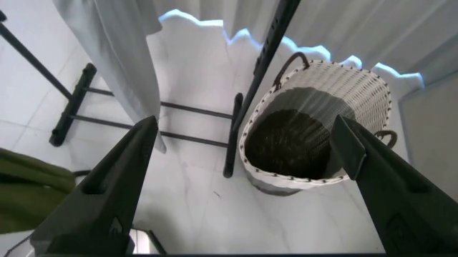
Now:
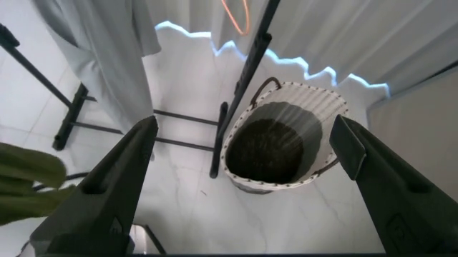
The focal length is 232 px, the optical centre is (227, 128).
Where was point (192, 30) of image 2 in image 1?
[202, 18]
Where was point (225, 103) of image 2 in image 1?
[239, 94]
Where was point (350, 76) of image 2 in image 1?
[377, 65]
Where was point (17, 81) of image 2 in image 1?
[16, 72]
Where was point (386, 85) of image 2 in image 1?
[418, 74]
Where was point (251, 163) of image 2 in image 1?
[270, 160]
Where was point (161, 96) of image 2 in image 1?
[169, 88]
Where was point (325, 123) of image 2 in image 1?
[359, 112]
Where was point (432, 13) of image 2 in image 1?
out of view
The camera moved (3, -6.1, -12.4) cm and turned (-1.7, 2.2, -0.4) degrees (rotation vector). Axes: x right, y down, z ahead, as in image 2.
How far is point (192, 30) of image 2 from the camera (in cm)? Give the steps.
Match in image 1: (202, 18)
Lens distortion: small
Without the rotation = (202, 18) rotated by (1.7, -2.2, 0.4) degrees = (193, 9)
Disparity in y = 9 - 30 = -21 px
Pixels from centre = 9 - 128 = -119 px
Depth = (focal length * move down - pixels from centre * move ahead) / disparity = (232 * (-6.1) - (-119) * (-12.4)) / (-21) = (-1415.2 - 1475.6) / (-21) = -2890.8 / (-21) = 137.7 cm
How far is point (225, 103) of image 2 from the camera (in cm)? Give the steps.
Match in image 1: (239, 94)
Lens distortion: small
Without the rotation = (239, 94) rotated by (1.7, -2.2, 0.4) degrees = (230, 87)
Disparity in y = 87 - 103 = -16 px
Pixels from centre = 87 - 128 = -41 px
Depth = (focal length * move down - pixels from centre * move ahead) / disparity = (232 * (-6.1) - (-41) * (-12.4)) / (-16) = (-1415.2 - 508.4) / (-16) = -1923.6 / (-16) = 120.2 cm
